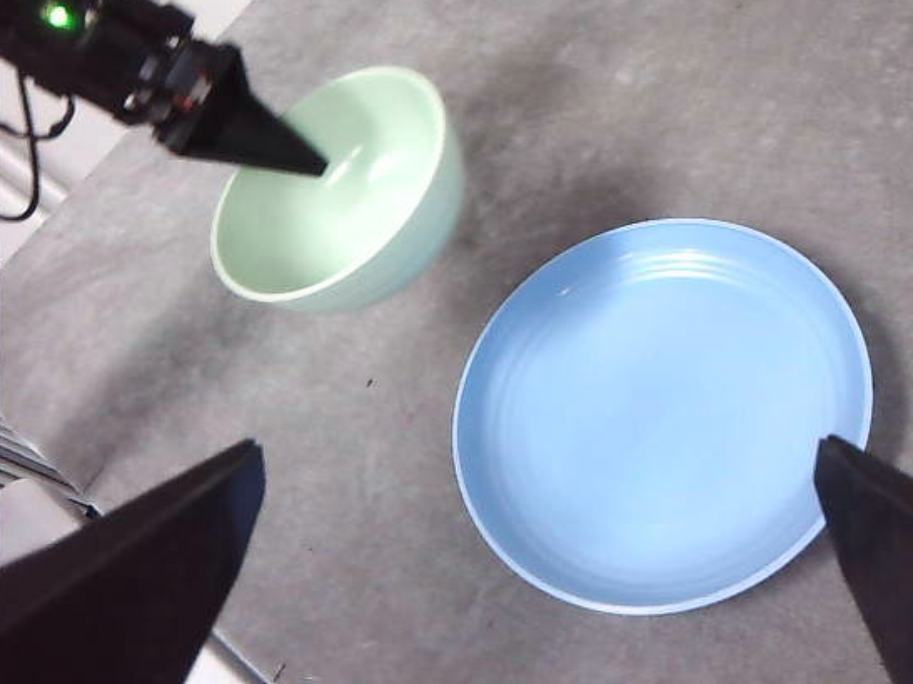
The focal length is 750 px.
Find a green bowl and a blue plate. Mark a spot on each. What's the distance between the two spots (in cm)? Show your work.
Green bowl: pixel (331, 242), depth: about 42.4 cm
Blue plate: pixel (653, 391), depth: about 37.2 cm
Gap in the image plane: about 19.0 cm
Depth gap = 42.4 - 37.2 = 5.2 cm
Straight-line distance = sqrt(gap in the image plane^2 + depth gap^2) = sqrt(19.0^2 + 5.2^2) = 19.7 cm
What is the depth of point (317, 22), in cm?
75.0
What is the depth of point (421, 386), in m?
0.44
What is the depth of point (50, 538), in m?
0.49
